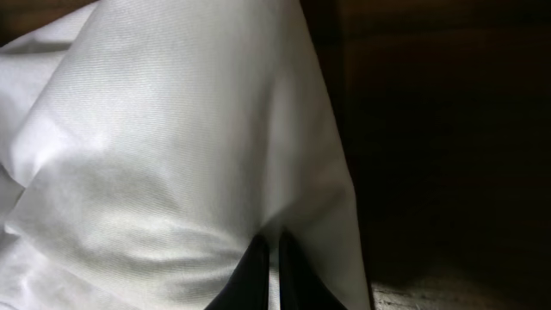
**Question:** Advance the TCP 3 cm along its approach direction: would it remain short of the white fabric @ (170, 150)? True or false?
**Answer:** false

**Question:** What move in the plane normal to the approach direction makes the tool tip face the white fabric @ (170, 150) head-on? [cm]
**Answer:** 3.6 cm to the left, 3.1 cm up

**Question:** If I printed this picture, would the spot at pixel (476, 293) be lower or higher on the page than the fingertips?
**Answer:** lower

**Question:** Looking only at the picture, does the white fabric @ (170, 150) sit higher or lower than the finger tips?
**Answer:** higher

